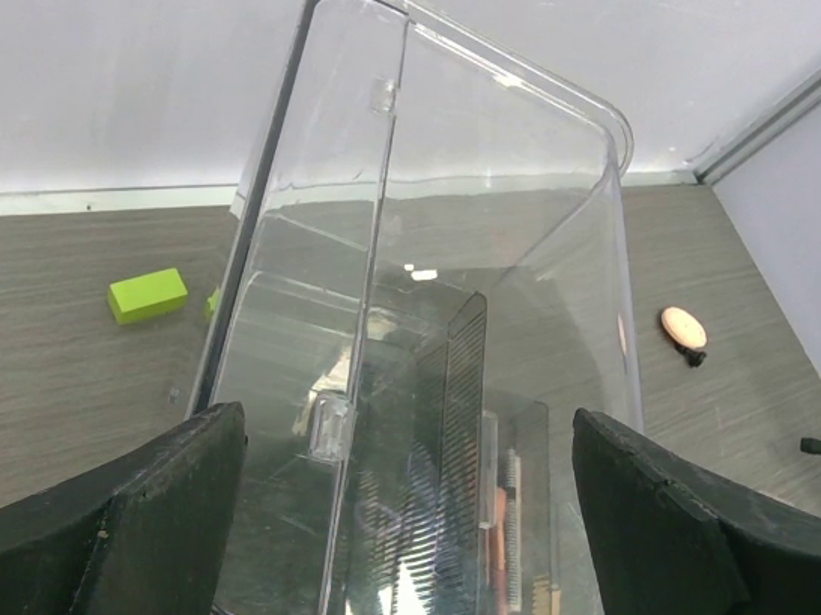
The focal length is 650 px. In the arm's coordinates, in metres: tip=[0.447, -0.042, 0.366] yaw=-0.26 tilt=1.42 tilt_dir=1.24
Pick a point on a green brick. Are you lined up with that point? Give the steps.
Green brick: at (148, 295)
Going straight down, the gripper lands at: (359, 459)
Offset right in the picture ≈ -0.069 m
Offset up in the picture ≈ 0.212 m
Picture right, in the arm's axes = (cos(yaw), sin(yaw)) = (cos(-0.26), sin(-0.26)) = (0.966, -0.257)
Picture up, in the arm's axes = (-sin(yaw), cos(yaw)) = (0.257, 0.966)
Move = offset right · picture right + offset up · picture up = -0.069 · (0.966, -0.257) + 0.212 · (0.257, 0.966) = (-0.012, 0.223) m
New position = tip + move = (0.447, -0.042) + (-0.012, 0.223) = (0.435, 0.181) m
Length of the move = √((-0.012)² + 0.223²) = 0.223 m
Lined up (within 0.02 m)? 0.223 ≥ 0.02, so no
